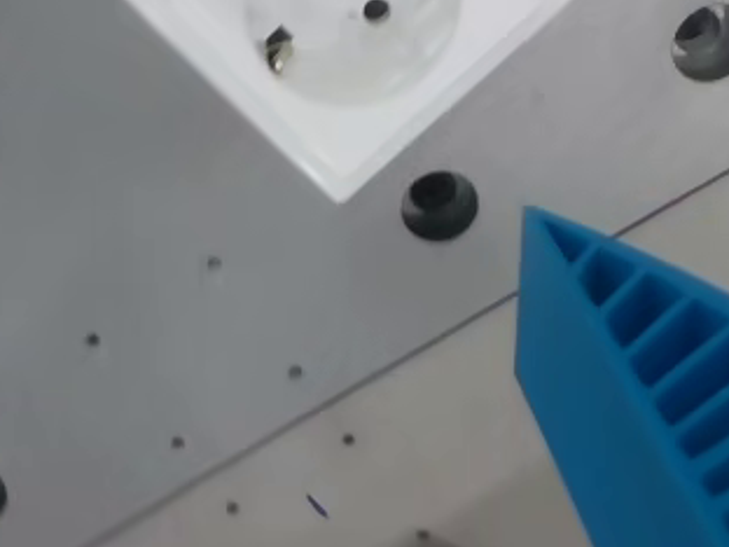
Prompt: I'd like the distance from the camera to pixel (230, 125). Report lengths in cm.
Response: 32.2 centimetres or so.

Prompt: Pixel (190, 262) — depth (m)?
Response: Roughly 0.337 metres.

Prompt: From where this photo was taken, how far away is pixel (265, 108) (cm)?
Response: That's 26.8 centimetres.

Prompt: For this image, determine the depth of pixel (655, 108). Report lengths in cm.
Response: That's 33.4 centimetres.

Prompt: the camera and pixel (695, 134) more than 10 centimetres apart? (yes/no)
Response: Yes.

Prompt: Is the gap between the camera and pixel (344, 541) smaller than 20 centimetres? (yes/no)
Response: No.

